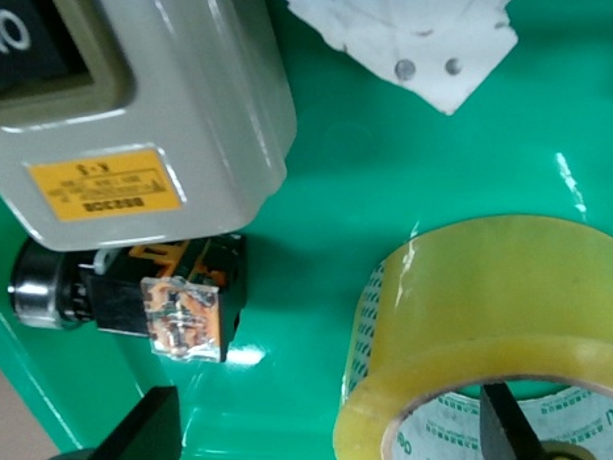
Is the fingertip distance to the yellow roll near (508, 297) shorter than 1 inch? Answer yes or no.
no
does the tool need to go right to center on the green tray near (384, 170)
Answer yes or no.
yes
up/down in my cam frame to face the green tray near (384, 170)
up
